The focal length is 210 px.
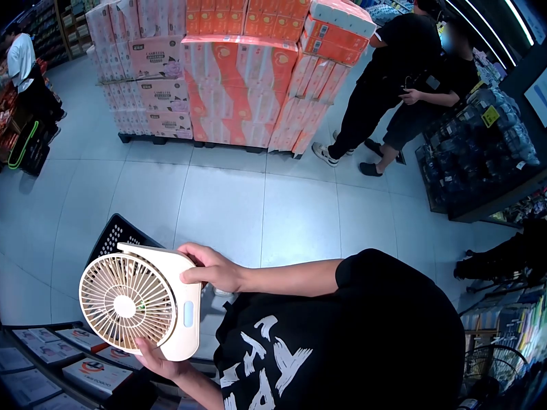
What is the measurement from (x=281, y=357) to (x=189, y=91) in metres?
1.328

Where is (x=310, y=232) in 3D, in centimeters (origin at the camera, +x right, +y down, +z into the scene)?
(28.2, 21.2, 157.8)

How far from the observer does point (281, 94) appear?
3.665ft

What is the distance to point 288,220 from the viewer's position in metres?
1.580

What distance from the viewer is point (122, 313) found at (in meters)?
0.225

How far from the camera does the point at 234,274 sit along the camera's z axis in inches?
11.90

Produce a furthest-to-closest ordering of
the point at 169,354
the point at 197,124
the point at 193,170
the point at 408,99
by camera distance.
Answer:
the point at 193,170, the point at 197,124, the point at 408,99, the point at 169,354

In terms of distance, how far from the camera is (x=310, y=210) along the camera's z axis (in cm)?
163.4

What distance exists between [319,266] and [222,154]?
4.975ft

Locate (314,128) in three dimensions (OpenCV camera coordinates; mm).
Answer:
(280, -526, 1373)

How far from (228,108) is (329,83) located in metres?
0.636

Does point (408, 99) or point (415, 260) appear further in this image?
point (415, 260)

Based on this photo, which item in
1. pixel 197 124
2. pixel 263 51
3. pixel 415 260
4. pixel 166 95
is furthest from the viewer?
pixel 415 260

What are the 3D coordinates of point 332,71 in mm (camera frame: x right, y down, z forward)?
(306, -693, 902)

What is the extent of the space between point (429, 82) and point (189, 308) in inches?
69.83

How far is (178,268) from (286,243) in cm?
125.3

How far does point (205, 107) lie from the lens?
1185 mm

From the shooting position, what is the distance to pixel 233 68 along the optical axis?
0.923m

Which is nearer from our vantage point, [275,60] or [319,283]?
[319,283]

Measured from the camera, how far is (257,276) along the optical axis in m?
0.318

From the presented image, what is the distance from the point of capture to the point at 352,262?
33.6 centimetres

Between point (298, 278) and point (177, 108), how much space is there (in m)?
1.385

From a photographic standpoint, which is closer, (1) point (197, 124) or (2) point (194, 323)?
(2) point (194, 323)
